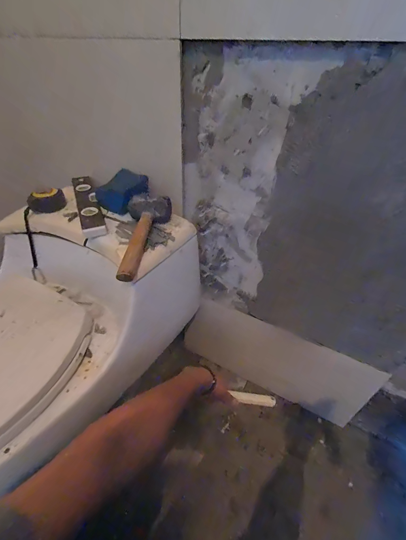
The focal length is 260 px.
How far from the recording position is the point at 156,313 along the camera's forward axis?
1.958 feet

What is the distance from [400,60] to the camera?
1.178 feet

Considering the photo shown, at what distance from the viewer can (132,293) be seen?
520mm

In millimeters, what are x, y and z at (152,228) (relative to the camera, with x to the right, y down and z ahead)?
(-112, -90, 576)

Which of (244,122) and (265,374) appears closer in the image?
(244,122)

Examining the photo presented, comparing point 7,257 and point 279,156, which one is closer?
point 279,156

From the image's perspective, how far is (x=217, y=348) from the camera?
36.25 inches

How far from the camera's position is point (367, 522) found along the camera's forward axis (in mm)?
645

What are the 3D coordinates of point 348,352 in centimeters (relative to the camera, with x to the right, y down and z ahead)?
(37.6, 21.4, 65.3)

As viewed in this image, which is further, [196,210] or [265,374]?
[265,374]

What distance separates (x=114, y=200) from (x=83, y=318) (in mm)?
289

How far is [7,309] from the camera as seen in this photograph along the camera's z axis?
1.675ft

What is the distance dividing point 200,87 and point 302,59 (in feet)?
0.620

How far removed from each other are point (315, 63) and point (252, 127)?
13.2cm

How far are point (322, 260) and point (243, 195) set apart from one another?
0.236m

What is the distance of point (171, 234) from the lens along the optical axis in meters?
0.595

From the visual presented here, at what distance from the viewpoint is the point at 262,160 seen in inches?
20.80

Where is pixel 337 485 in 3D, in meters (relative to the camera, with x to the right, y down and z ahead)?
(0.386, 0.619, 0.712)

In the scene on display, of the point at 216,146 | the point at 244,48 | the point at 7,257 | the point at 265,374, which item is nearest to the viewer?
the point at 244,48

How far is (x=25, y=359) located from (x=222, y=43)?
0.654 m

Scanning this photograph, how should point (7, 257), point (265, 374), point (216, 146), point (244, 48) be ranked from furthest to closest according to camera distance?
point (265, 374) > point (7, 257) > point (216, 146) > point (244, 48)

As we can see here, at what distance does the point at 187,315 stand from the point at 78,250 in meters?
0.329

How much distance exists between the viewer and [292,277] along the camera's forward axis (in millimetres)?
653
